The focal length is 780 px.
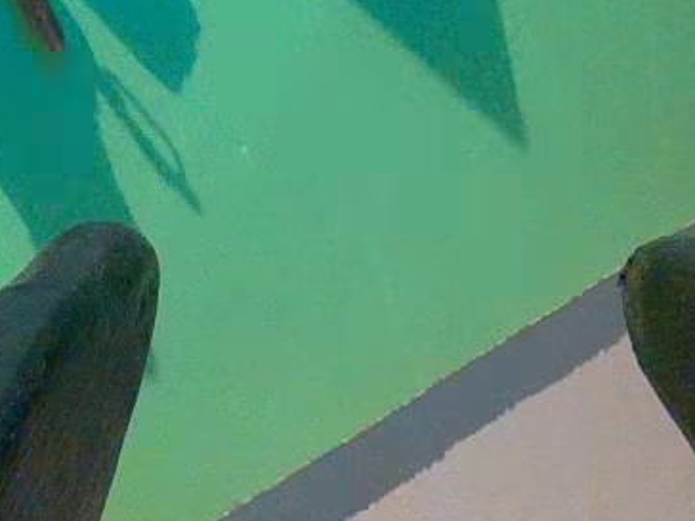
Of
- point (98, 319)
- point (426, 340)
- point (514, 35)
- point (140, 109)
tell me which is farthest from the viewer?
point (426, 340)

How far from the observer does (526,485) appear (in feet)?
1.299

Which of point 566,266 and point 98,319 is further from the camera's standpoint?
point 566,266

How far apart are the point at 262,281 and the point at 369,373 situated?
0.063m

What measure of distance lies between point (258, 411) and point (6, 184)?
11.7cm

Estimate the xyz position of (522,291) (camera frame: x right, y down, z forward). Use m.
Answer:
(0.068, 0.012, 0.303)

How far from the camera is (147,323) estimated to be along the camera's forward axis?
10.0cm

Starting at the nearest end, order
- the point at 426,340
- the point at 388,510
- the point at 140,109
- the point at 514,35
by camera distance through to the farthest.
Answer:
the point at 140,109 → the point at 514,35 → the point at 426,340 → the point at 388,510

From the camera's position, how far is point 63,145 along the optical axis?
0.198 metres

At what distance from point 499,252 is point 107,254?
218 millimetres

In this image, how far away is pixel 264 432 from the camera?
0.274 meters

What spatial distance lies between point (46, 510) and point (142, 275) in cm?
3.2

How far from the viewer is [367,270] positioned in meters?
0.263

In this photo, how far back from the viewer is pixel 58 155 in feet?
0.651

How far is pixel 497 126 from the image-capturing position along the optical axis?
0.261 m

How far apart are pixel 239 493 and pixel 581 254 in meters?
0.159

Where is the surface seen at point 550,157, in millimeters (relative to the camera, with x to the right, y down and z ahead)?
(74, -37, 279)

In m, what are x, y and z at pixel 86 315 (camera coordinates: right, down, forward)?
(-0.026, 0.005, 0.076)

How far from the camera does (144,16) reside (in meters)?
0.192

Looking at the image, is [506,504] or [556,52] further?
[506,504]

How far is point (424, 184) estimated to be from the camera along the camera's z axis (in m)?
0.258
